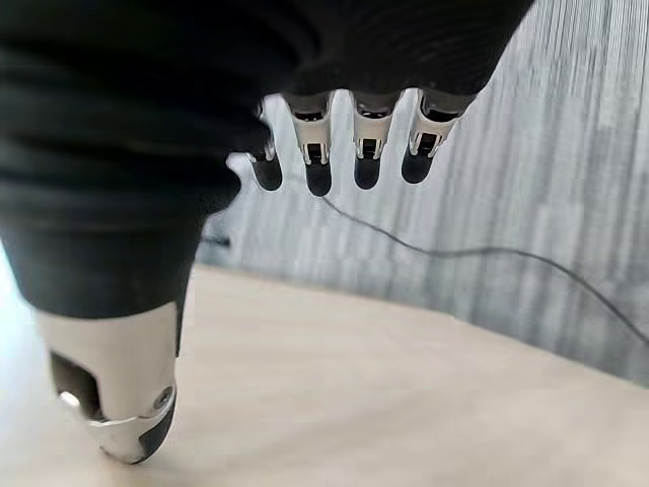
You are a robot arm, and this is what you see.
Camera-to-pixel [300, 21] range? 0.055 m.
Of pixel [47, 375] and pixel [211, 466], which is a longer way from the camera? Pixel [47, 375].
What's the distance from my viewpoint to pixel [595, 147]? 0.578 m.
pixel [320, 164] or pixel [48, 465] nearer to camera Pixel [48, 465].
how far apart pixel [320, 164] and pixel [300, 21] 0.110 m.
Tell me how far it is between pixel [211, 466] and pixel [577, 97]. 0.837 m.
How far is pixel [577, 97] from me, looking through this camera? 0.615 m.
